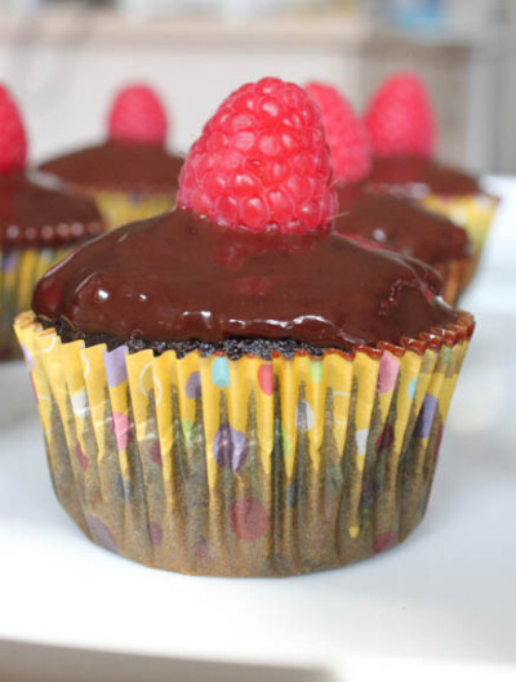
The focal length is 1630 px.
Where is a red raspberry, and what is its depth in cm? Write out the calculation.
Location: (262, 163)
Opposite edges: (217, 222), (310, 99)
Size in the image = √((310 − 217)² + (222 − 99)²) = 154 px
Actual size ≈ 2.4 cm
Depth = focal length × actual size ÷ size in the image = 1630 × 2.4 ÷ 154 = 25.4 cm
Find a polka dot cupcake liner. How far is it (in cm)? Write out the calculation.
Location: (244, 449)
Opposite edges: (47, 449), (437, 449)
Size in the image = 437 − 47 = 390 px
Actual size ≈ 5.8 cm
Depth = focal length × actual size ÷ size in the image = 1630 × 5.8 ÷ 390 = 24.2 cm
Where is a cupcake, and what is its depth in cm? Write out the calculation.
Location: (244, 365)
Opposite edges: (228, 574), (267, 79)
Size in the image = √((267 − 228)² + (574 − 79)²) = 497 px
Actual size ≈ 7.4 cm
Depth = focal length × actual size ÷ size in the image = 1630 × 7.4 ÷ 497 = 24.3 cm
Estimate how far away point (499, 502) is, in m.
0.270
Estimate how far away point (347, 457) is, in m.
0.244
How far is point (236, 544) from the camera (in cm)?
24.4
